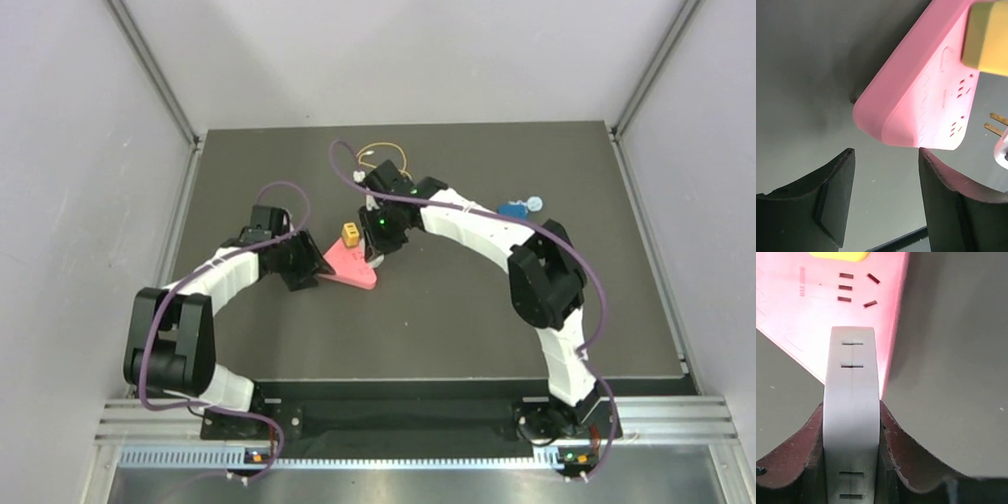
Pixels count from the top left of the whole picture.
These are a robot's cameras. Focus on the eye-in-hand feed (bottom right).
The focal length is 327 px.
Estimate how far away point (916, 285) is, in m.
0.192
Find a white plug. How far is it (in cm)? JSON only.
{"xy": [851, 359], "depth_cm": 11.8}
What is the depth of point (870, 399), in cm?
10.6
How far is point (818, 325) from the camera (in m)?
0.187
